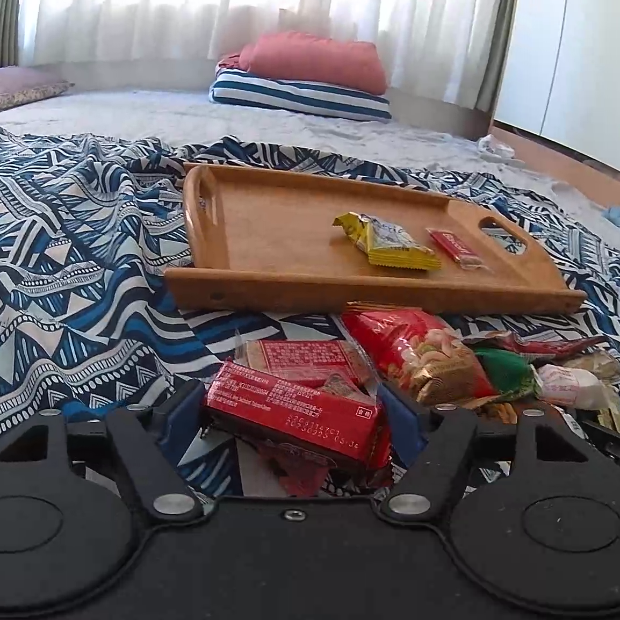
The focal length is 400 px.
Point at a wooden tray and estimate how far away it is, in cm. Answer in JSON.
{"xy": [285, 231], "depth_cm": 34.7}
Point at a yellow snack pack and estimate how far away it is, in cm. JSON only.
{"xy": [390, 239], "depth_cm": 33.2}
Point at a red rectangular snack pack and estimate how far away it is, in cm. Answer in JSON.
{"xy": [296, 413], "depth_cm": 13.5}
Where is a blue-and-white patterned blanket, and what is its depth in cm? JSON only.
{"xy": [2, 275], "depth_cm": 21.3}
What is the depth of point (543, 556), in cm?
4.1
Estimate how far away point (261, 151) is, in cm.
54.0
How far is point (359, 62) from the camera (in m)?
1.28
